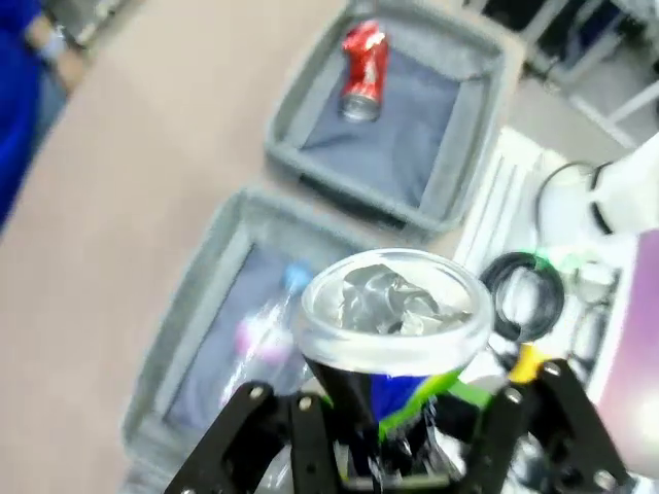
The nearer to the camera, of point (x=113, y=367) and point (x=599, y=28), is point (x=113, y=367).
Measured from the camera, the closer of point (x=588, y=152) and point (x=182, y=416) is point (x=182, y=416).
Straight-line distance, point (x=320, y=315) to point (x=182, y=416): 357 mm.
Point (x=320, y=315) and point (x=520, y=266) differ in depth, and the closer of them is point (x=320, y=315).
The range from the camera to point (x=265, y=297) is 411 mm.
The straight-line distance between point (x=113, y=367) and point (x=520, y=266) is 623 mm.
